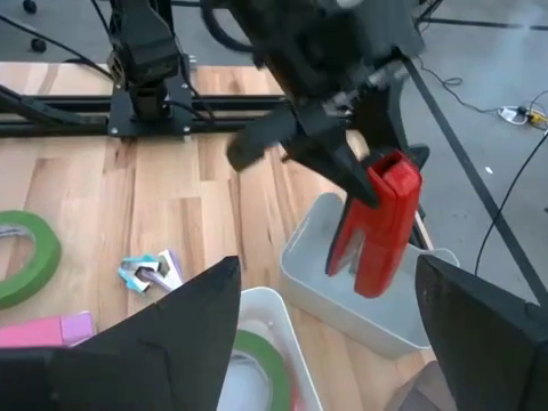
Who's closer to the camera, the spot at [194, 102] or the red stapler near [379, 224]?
The red stapler near [379, 224].
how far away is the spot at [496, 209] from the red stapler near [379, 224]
~1752 mm
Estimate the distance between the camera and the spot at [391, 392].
It's about 419 mm away.
